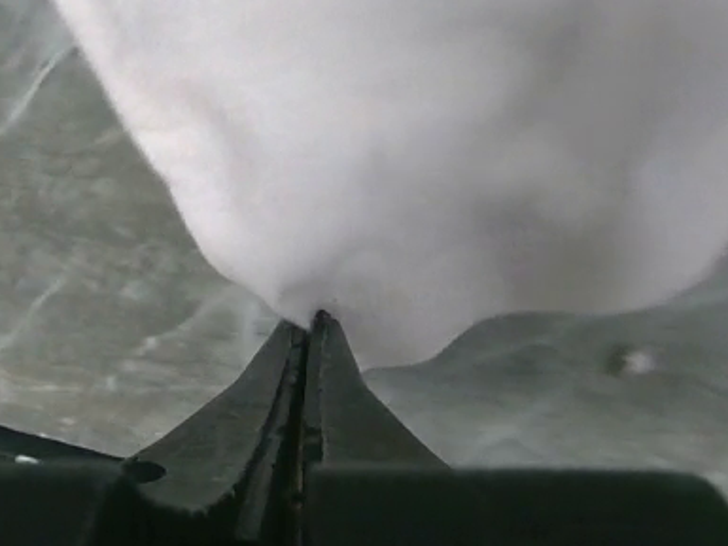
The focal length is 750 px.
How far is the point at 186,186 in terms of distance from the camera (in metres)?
0.14

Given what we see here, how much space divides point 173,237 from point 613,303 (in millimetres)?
93

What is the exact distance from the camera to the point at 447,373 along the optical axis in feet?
0.56

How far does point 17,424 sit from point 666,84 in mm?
163

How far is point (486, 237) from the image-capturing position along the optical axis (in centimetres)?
14.9

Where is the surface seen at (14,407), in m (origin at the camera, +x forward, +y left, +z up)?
(0.177, 0.085, -0.032)

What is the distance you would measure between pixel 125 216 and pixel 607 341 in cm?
10.7

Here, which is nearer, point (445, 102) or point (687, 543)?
point (687, 543)

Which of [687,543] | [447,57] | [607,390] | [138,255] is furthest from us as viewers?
[607,390]

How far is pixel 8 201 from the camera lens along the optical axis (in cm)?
14.6

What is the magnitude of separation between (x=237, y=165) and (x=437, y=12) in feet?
0.15

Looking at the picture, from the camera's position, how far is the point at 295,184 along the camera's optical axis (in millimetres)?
141

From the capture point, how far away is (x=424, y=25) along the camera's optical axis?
0.417 feet

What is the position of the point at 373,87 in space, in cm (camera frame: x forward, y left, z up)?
(13.3, -0.2, 3.3)

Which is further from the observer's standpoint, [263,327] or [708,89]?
[263,327]

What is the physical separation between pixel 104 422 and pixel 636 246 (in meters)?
0.13

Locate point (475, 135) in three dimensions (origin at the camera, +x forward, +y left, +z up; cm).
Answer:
(13.8, -2.1, 2.6)

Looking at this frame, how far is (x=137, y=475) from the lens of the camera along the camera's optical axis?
0.07m

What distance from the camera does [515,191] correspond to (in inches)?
5.66

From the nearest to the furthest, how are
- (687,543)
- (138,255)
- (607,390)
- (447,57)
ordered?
1. (687,543)
2. (447,57)
3. (138,255)
4. (607,390)

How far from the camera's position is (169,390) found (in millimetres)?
174

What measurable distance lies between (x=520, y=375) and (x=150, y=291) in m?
0.09

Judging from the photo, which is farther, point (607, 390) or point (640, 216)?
point (607, 390)
